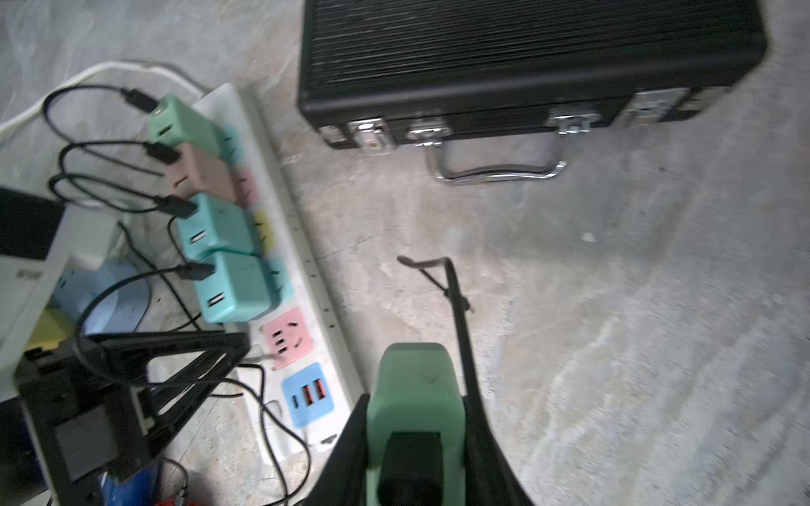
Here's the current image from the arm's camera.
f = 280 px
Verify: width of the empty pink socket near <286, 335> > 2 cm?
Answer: Yes.
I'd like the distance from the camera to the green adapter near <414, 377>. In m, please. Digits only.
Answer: 0.083
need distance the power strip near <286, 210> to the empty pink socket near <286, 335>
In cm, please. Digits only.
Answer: 9.7
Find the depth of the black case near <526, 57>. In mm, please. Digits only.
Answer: 186
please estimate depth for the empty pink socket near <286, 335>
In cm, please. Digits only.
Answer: 21.5
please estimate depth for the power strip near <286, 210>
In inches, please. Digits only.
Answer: 9.5
